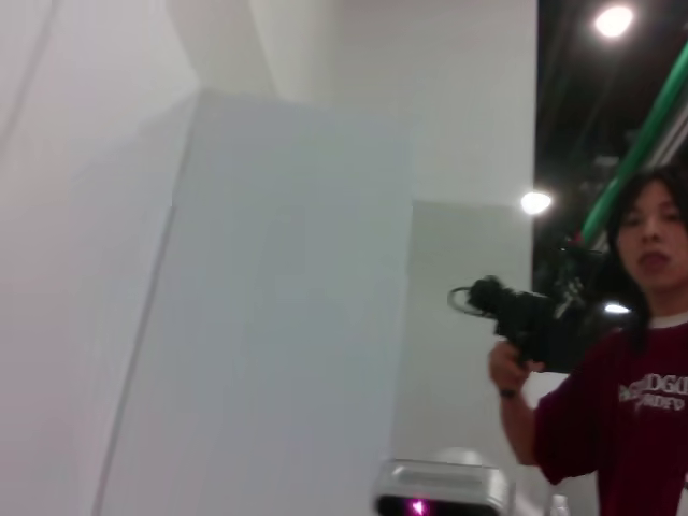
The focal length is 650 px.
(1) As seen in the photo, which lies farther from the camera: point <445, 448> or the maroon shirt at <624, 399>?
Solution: point <445, 448>
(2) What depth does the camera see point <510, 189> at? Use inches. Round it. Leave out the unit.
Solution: 83
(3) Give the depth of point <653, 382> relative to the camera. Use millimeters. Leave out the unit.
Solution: 1047
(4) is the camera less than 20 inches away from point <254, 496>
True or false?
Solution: false
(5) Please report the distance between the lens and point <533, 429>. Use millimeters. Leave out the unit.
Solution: 1216
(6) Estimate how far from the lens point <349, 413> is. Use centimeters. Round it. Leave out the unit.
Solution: 94
